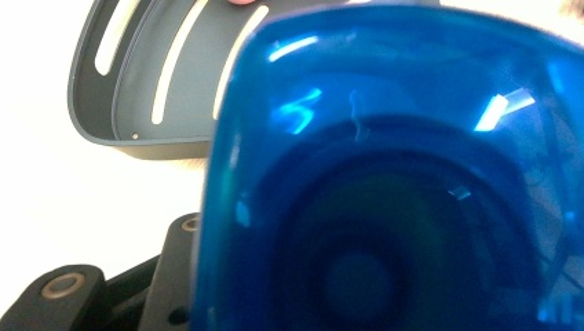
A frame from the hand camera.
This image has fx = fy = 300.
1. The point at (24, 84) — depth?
about 20.2 cm
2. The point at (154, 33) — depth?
about 20.2 cm
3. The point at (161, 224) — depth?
about 18.5 cm
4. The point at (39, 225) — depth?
about 18.7 cm
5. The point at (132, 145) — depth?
about 15.4 cm
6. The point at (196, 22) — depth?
about 20.4 cm
